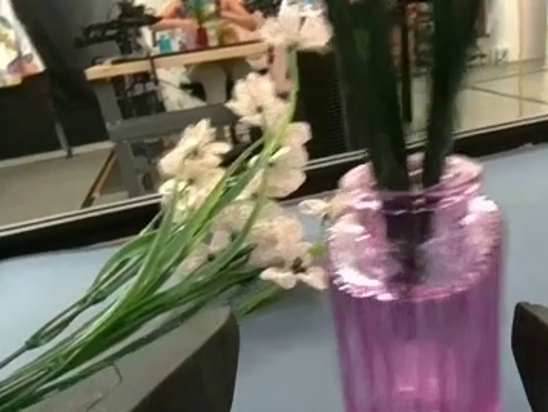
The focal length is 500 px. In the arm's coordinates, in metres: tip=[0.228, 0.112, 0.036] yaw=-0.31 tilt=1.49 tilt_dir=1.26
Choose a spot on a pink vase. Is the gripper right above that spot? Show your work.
Pink vase: pixel (418, 346)
Where the gripper would land: (378, 323)
Gap right in the picture ≈ 0.007 m
Gap up in the picture ≈ -0.009 m
Picture right, in the arm's axes = (cos(yaw), sin(yaw)) = (cos(-0.31), sin(-0.31)) = (0.952, -0.305)
Picture up, in the arm's axes = (-sin(yaw), cos(yaw)) = (0.305, 0.952)
Move = gap right · picture right + gap up · picture up = 0.007 · (0.952, -0.305) + (-0.009) · (0.305, 0.952) = (0.004, -0.011) m
Target = tip + move = (0.228, 0.112) + (0.004, -0.011) = (0.232, 0.101) m
Length of the move = √(0.004² + (-0.011)²) = 0.012 m
Lined up (within 0.02 m)? 0.012 < 0.02, so yes
